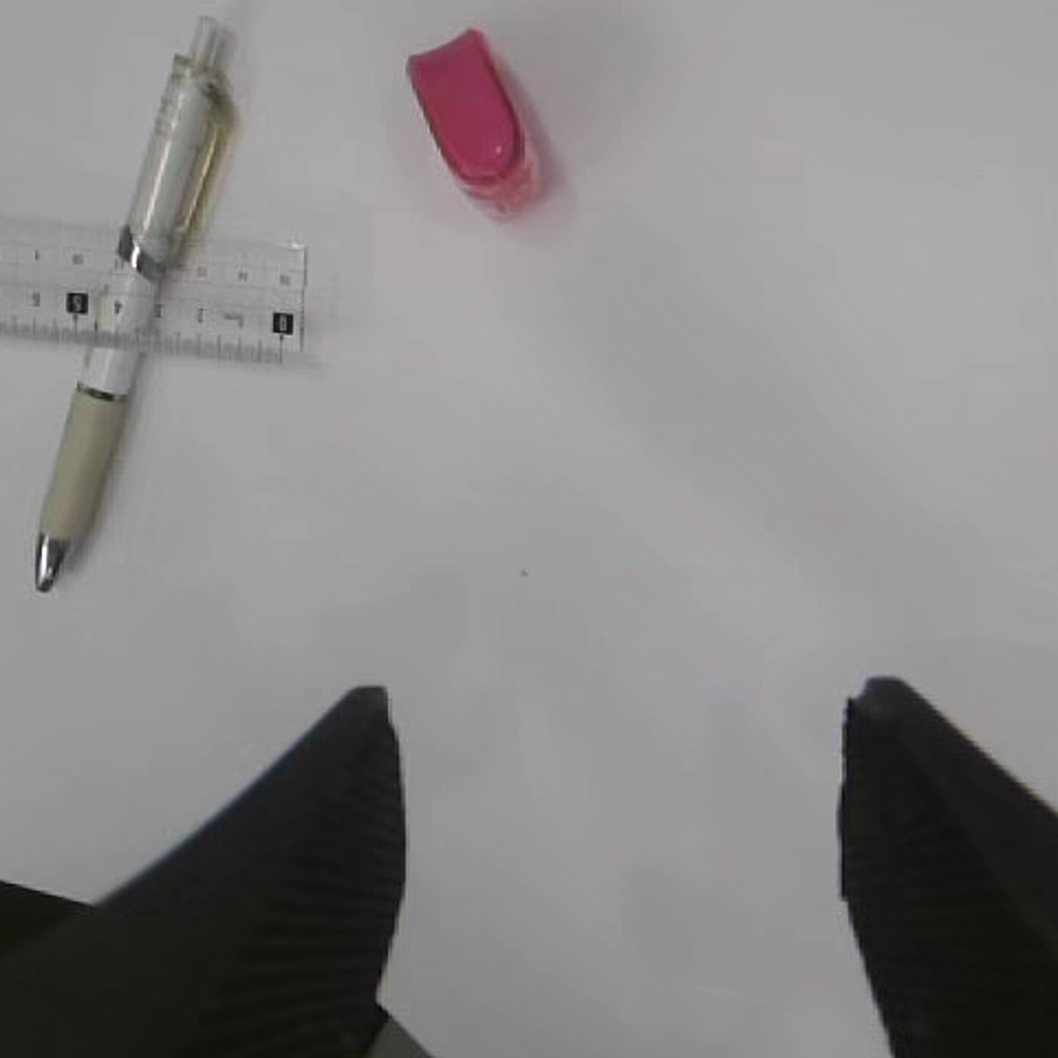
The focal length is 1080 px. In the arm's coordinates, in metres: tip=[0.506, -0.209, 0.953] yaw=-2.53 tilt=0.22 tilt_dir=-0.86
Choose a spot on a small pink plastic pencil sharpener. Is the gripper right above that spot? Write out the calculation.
Small pink plastic pencil sharpener: pixel (472, 115)
Spot straight below the gripper: (618, 453)
Offset right in the picture ≈ -0.031 m
Offset up in the picture ≈ 0.080 m
Picture right, in the arm's axes = (cos(yaw), sin(yaw)) = (cos(-2.53), sin(-2.53)) = (-0.819, -0.574)
Picture up, in the arm's axes = (-sin(yaw), cos(yaw)) = (0.574, -0.819)
Move = offset right × picture right + offset up × picture up = -0.031 × (-0.819, -0.574) + 0.080 × (0.574, -0.819) = (0.071, -0.048) m
Target = tip + move = (0.506, -0.209) + (0.071, -0.048) = (0.577, -0.257) m
Distance to move = √(0.071² + (-0.048)²) = 0.086 m
Lined up (within 0.02 m)? 0.086 ≥ 0.02, so no
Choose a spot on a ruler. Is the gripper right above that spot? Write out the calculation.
Ruler: pixel (1, 276)
Spot straight below the gripper: (618, 453)
Offset right in the picture ≈ -0.149 m
Offset up in the picture ≈ 0.045 m
Picture right, in the arm's axes = (cos(yaw), sin(yaw)) = (cos(-2.53), sin(-2.53)) = (-0.819, -0.574)
Picture up, in the arm's axes = (-sin(yaw), cos(yaw)) = (0.574, -0.819)
Move = offset right × picture right + offset up × picture up = -0.149 × (-0.819, -0.574) + 0.045 × (0.574, -0.819) = (0.148, 0.049) m
Target = tip + move = (0.506, -0.209) + (0.148, 0.049) = (0.654, -0.160) m
Distance to move = √(0.148² + 0.049²) = 0.156 m
Lined up (within 0.02 m)? 0.156 ≥ 0.02, so no
